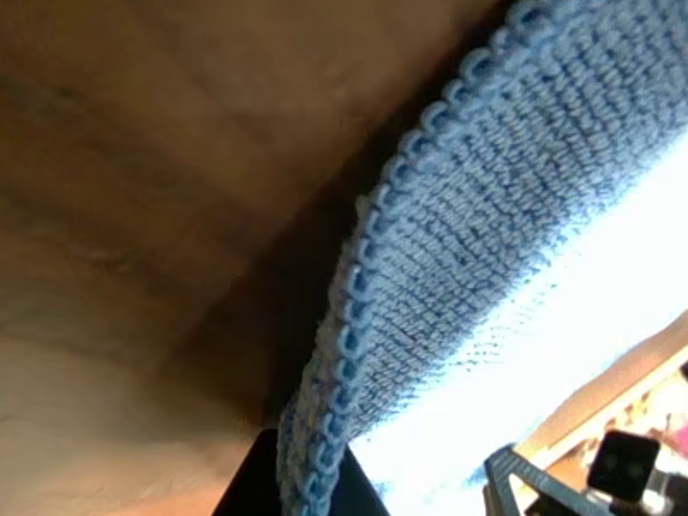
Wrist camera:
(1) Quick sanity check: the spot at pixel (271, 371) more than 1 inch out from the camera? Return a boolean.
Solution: True
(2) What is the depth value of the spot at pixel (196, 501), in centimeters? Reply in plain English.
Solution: From the lens, the spot at pixel (196, 501) is about 10.2 centimeters away.
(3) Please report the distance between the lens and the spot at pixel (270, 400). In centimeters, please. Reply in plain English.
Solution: The distance from the camera to the spot at pixel (270, 400) is 8.5 centimeters.
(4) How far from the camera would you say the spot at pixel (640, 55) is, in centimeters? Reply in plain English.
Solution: The spot at pixel (640, 55) lies at roughly 6.8 centimeters from the camera.
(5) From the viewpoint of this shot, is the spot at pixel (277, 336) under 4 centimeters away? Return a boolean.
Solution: False
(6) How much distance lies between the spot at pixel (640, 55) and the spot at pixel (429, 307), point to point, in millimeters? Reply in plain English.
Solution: A string stretched from the spot at pixel (640, 55) to the spot at pixel (429, 307) would measure 42 millimeters.
